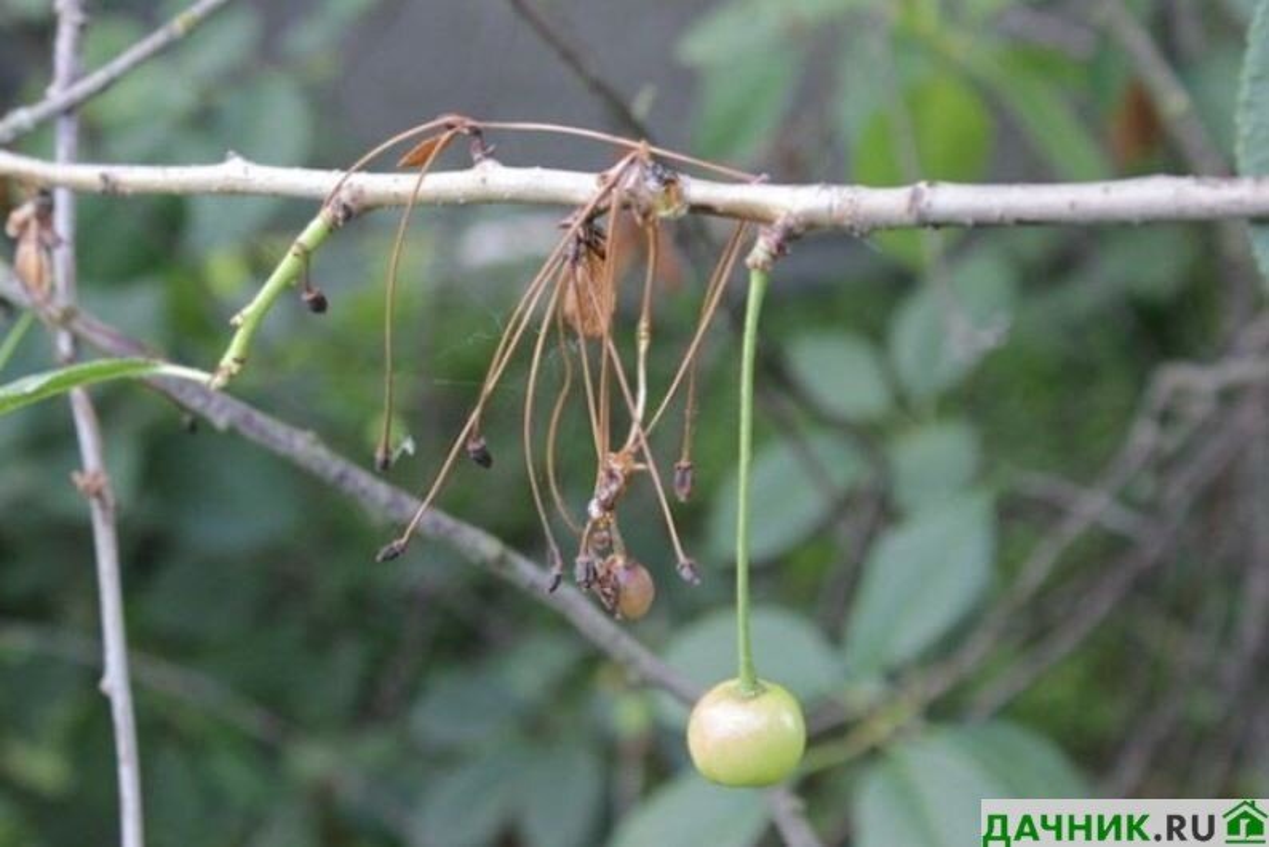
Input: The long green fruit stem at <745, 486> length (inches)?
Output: 1.8
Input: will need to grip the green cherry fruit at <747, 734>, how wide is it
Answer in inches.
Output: 0.5
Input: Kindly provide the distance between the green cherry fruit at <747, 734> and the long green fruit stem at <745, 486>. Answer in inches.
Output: 1.1
